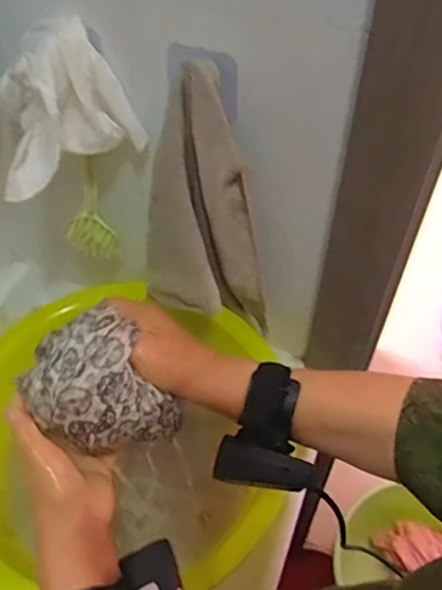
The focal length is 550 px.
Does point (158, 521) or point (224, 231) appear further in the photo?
point (158, 521)

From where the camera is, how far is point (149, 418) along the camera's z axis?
0.390 m

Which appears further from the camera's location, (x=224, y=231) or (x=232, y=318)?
(x=232, y=318)

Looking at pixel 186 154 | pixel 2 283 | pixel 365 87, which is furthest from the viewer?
pixel 2 283

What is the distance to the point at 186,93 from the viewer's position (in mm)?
418

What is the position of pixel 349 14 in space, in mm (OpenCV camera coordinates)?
(83, -181, 363)

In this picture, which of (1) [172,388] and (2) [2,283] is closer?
(1) [172,388]

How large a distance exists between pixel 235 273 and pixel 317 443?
19.5cm

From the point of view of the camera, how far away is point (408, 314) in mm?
2183

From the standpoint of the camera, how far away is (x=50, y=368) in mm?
382

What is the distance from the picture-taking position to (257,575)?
1.913 ft

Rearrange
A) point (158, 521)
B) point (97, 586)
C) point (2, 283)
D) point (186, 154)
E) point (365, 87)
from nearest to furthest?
point (97, 586), point (365, 87), point (186, 154), point (158, 521), point (2, 283)

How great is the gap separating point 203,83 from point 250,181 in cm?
8.8

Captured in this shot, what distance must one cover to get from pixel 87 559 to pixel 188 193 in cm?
29.0

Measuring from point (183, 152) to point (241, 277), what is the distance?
0.468 ft

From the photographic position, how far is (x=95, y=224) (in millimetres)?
562

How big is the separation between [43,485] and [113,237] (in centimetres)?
27.6

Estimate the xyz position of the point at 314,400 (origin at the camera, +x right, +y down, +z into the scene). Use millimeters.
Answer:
(65, 75, 391)

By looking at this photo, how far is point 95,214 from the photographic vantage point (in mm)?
560

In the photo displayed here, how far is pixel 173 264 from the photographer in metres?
0.520

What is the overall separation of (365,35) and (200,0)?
12.2 centimetres

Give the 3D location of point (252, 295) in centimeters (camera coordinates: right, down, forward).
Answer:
(3.0, 0.0, 55.5)

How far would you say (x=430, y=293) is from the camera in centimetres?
214.1
